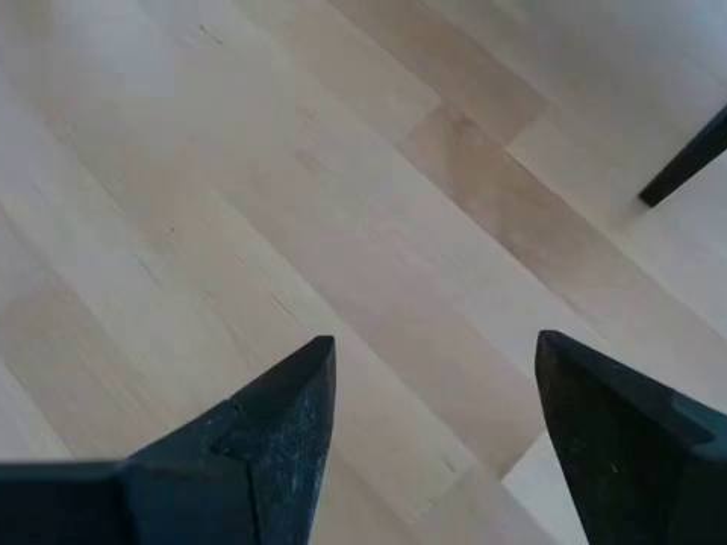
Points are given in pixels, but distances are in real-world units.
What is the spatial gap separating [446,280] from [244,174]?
13.2 centimetres

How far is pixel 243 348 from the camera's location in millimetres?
262

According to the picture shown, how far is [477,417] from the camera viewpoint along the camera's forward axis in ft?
0.809

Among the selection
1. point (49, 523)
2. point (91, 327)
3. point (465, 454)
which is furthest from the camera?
point (91, 327)

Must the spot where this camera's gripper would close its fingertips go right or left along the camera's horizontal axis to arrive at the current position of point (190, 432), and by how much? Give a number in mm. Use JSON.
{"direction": "left", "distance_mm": 40}

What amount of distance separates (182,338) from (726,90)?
362mm

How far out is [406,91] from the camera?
30.8 cm

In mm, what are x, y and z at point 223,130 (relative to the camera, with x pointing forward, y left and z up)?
(303, 84, 85)

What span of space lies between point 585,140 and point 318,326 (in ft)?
0.639

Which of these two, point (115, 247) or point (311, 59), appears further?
point (311, 59)

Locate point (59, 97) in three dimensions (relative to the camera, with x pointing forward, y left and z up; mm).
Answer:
(315, 187, 108)

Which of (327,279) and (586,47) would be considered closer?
(327,279)

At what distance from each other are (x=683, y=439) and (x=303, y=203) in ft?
0.808

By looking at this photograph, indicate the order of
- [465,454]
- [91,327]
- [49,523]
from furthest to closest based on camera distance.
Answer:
[91,327] > [465,454] > [49,523]

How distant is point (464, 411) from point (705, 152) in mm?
178

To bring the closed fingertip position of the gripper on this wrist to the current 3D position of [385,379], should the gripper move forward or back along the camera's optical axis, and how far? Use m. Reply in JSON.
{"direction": "forward", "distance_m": 0.146}

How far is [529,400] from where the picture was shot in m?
0.248

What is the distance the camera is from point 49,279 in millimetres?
278

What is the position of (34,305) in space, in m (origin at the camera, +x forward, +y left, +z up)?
(0.274, 0.176, -0.018)

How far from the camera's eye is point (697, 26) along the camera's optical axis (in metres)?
0.315

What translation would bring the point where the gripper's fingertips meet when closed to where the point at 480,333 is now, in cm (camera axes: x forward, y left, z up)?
(15.1, -4.5, -1.4)

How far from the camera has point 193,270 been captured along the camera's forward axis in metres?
0.277

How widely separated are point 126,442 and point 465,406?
17.0 centimetres

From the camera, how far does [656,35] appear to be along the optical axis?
314 mm

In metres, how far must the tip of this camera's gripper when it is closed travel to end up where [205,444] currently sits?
0.059

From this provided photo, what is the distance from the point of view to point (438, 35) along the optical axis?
1.050 ft

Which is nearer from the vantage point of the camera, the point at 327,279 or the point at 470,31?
the point at 327,279
